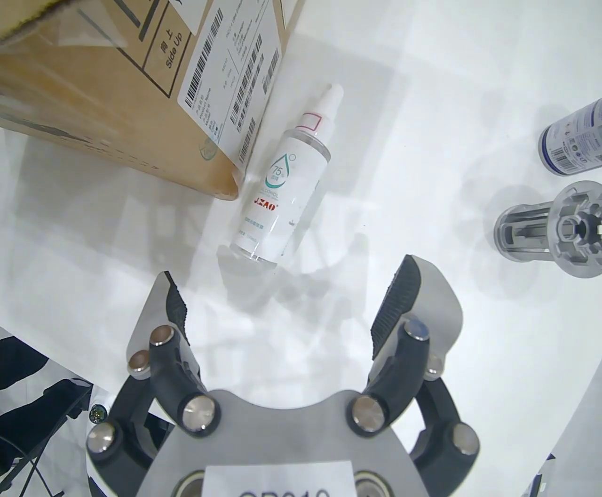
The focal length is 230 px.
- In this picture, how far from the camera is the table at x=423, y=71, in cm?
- 18.3 cm
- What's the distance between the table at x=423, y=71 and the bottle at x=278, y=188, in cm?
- 16.3 cm
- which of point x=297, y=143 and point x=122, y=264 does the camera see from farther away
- point x=122, y=264
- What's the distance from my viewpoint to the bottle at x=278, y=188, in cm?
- 16.0 cm
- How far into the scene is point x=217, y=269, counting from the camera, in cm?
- 20.5 cm
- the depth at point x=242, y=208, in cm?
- 20.2 cm
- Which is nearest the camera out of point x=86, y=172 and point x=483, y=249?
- point x=483, y=249
